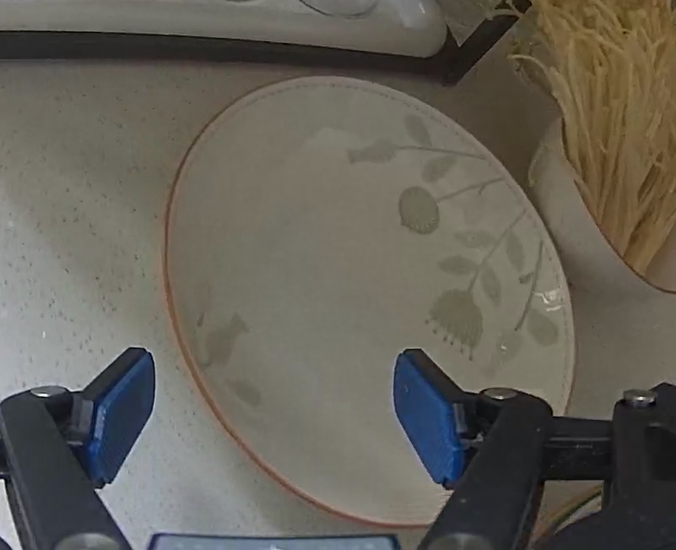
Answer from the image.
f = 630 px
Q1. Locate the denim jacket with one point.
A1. There isn't a denim jacket in this view.

Q2. Find how much deeper pixel (419, 283) is than pixel (126, 7) in this image. Roughly is fine.
A2. 39mm

